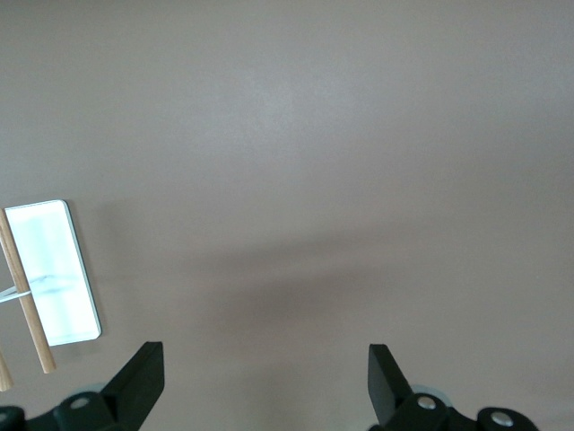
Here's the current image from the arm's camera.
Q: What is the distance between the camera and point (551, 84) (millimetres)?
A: 521 mm
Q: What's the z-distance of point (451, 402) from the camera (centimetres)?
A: 60.3 cm
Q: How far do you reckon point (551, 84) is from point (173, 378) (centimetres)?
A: 77.0 cm
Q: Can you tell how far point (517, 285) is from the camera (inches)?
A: 22.5 in
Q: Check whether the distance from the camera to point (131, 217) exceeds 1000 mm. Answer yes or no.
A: No
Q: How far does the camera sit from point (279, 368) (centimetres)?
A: 59.5 cm
